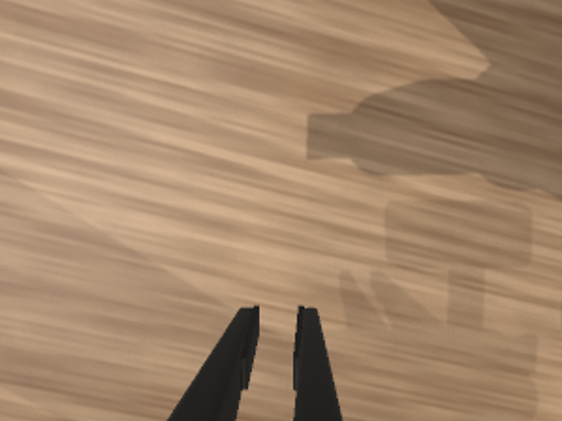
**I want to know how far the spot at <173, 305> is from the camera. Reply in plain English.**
The spot at <173, 305> lies at roughly 28 cm from the camera.

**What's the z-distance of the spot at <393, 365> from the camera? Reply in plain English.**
From where the picture was taken, the spot at <393, 365> is about 29 cm away.

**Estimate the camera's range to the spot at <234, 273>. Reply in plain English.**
The spot at <234, 273> lies at roughly 28 cm from the camera.

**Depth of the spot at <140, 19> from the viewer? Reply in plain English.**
Seen from the camera, the spot at <140, 19> lies at a depth of 26 cm.

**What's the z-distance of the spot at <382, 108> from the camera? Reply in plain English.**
The distance between the lens and the spot at <382, 108> is 27 cm.

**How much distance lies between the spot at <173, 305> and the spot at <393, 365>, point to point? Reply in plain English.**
Going straight from the spot at <173, 305> to the spot at <393, 365> covers 10 cm.

